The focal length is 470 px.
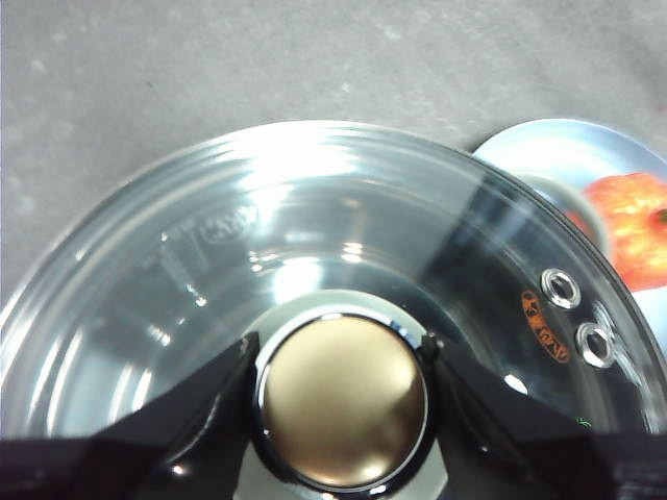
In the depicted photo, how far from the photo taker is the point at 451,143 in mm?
374

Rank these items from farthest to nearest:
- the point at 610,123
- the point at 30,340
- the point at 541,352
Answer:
1. the point at 610,123
2. the point at 541,352
3. the point at 30,340

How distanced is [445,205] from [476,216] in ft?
0.046

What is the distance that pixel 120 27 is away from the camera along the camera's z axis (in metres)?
0.393

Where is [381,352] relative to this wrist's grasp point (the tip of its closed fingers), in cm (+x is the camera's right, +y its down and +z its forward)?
(0.9, -0.4, -2.6)

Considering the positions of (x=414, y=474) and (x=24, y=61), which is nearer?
(x=414, y=474)

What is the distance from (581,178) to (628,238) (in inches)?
2.97

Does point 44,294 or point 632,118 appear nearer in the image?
point 44,294

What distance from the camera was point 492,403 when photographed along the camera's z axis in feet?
0.292

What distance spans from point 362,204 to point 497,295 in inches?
2.81

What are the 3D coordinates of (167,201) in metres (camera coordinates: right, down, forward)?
(-0.072, -0.020, 0.196)

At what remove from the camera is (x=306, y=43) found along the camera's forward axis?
403 millimetres

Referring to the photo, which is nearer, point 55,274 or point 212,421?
point 212,421

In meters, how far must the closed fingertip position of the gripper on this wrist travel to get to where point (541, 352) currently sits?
0.103

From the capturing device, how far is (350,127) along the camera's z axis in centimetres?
20.9

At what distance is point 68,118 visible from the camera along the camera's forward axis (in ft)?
1.165

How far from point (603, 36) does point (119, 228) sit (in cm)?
45.4

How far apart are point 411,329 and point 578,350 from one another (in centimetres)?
10.9

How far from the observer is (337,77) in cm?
39.1

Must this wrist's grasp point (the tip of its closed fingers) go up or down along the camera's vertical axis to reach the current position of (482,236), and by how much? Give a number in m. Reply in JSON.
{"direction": "up", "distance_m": 0.033}

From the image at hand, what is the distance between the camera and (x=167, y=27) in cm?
39.7

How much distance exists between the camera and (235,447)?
103 mm

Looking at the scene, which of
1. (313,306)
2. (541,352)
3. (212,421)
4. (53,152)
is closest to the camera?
(212,421)

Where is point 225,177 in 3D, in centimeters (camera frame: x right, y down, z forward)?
(-5.0, -3.1, 20.3)

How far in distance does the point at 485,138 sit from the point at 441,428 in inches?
12.43

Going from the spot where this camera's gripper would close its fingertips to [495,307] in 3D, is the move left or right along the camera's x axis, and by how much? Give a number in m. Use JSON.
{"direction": "right", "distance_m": 0.067}

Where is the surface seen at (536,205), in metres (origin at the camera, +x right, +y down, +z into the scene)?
(0.082, -0.019, 0.200)
